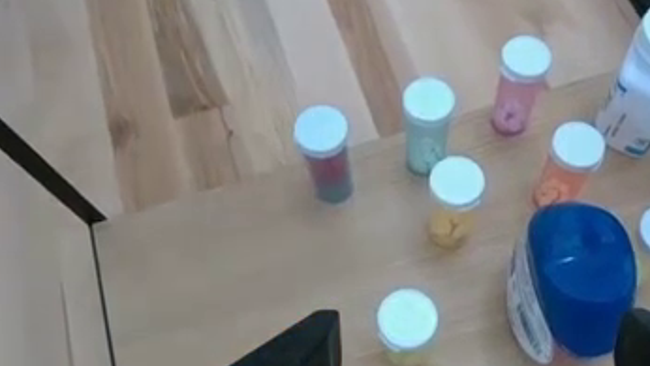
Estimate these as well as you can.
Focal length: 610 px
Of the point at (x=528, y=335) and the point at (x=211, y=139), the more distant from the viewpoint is the point at (x=211, y=139).
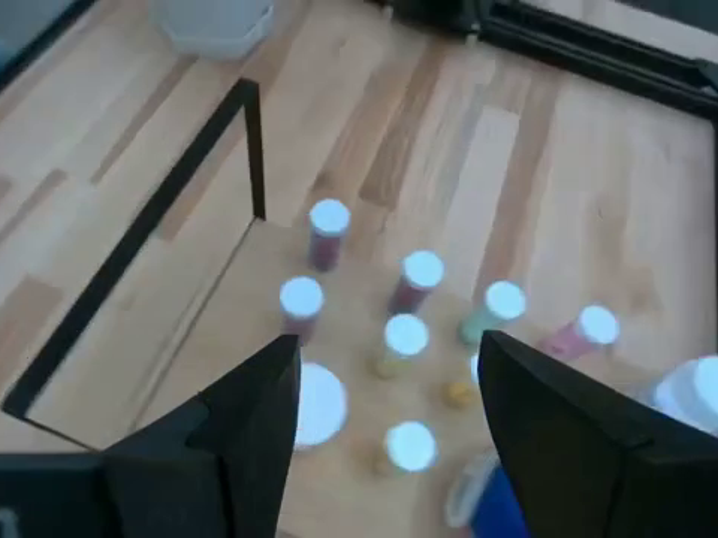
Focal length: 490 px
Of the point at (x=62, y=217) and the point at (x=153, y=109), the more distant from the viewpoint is the point at (x=153, y=109).
